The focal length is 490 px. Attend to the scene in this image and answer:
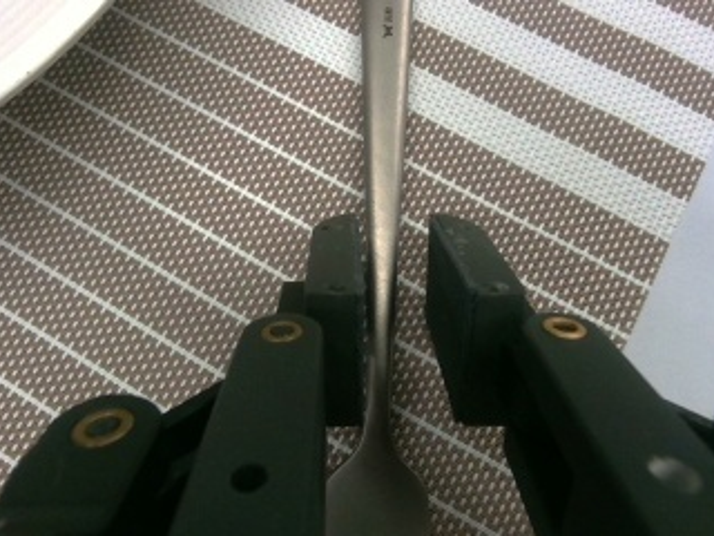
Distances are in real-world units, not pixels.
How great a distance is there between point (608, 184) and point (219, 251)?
3.66 inches

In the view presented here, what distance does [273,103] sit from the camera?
119 mm

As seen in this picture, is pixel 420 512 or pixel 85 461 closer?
pixel 85 461

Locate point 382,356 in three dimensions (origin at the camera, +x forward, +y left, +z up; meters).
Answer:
(0.100, -0.005, -0.018)

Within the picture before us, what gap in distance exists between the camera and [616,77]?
12.0cm

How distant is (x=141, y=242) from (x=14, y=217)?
0.103 feet

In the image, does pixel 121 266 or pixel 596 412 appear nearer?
pixel 596 412

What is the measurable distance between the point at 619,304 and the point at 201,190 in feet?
0.33

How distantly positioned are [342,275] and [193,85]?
0.07 m

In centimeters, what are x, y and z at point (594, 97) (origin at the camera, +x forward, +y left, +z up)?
(11.9, -5.9, 4.2)

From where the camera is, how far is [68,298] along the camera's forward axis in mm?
111

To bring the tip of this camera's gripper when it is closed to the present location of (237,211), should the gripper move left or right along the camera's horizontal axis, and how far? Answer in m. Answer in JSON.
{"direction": "left", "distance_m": 0.037}

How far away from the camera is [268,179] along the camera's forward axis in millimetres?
115

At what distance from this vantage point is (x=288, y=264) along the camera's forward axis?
4.39 inches

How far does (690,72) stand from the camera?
0.394 feet

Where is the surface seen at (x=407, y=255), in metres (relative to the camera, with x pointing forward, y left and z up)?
(0.104, -0.011, 0.003)

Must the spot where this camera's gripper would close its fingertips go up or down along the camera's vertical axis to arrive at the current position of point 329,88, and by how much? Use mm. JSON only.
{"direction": "up", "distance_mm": 51}

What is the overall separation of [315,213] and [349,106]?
28 millimetres

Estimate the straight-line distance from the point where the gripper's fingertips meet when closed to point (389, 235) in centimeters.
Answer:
1.7

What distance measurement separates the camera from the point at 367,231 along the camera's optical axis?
10.3 centimetres

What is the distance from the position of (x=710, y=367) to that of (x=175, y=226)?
0.412 ft

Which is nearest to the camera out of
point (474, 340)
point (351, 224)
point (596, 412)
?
point (596, 412)

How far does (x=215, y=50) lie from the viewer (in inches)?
4.79

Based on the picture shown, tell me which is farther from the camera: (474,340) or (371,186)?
(371,186)

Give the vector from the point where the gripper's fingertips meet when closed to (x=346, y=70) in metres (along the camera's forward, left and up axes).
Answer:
(0.008, 0.012, 0.056)

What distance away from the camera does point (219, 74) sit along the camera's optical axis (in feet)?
0.40

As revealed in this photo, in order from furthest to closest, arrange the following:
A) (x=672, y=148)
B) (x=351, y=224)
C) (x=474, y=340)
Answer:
(x=672, y=148) → (x=351, y=224) → (x=474, y=340)
